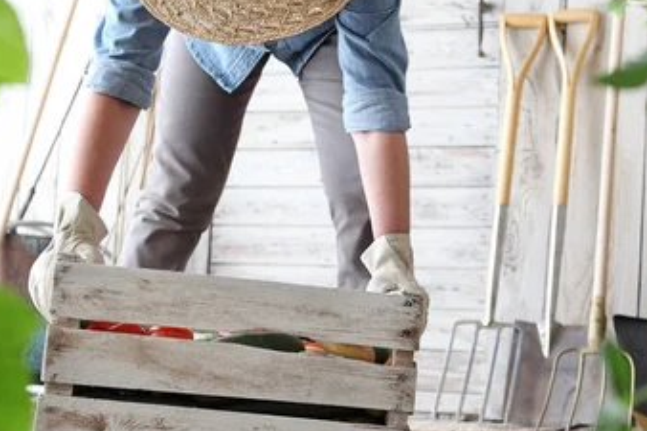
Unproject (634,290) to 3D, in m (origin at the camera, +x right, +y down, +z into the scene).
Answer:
(0.91, 0.22, 3.30)

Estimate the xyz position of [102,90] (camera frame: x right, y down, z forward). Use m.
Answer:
(-0.38, -0.21, 1.99)

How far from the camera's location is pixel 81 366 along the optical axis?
1654 mm

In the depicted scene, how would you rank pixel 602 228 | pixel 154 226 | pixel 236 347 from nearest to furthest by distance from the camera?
1. pixel 236 347
2. pixel 154 226
3. pixel 602 228

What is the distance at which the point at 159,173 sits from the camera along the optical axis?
7.56 feet

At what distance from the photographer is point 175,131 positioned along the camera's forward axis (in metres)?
2.29

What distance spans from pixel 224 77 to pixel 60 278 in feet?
2.28

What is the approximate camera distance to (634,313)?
329 cm

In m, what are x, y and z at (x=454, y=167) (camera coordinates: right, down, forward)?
(0.41, -0.15, 3.60)

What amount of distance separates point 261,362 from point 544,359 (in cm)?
168

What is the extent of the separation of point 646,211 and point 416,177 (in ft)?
2.42

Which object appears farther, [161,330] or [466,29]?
[466,29]

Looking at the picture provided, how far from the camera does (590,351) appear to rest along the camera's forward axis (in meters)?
2.94

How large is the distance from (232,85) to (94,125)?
34 centimetres

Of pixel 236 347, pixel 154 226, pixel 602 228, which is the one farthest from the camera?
pixel 602 228

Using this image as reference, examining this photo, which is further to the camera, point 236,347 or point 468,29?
point 468,29

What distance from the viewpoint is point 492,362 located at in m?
3.25

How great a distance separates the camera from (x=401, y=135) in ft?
6.42

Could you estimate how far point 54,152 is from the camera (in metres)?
4.15

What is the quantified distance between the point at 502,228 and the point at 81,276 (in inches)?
73.8

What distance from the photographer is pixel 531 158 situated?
3486 millimetres

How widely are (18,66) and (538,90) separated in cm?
300

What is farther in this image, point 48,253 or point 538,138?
point 538,138
